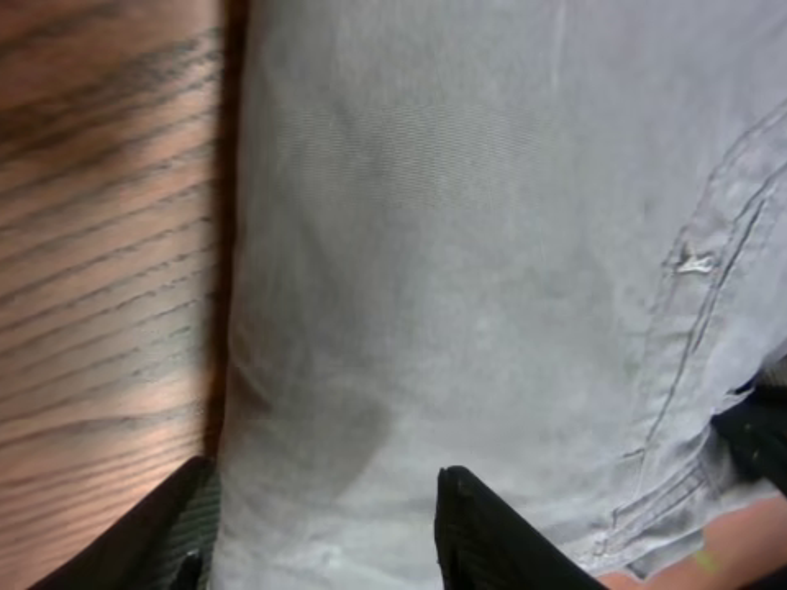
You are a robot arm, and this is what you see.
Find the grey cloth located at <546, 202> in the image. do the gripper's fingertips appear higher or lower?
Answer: lower
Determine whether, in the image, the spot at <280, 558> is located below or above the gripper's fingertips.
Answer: below
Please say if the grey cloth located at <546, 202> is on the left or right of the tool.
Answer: right
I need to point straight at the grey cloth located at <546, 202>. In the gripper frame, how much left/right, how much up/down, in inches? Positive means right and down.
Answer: (2.3, -1.2)
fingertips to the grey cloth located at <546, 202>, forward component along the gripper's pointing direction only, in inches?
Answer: 2.8
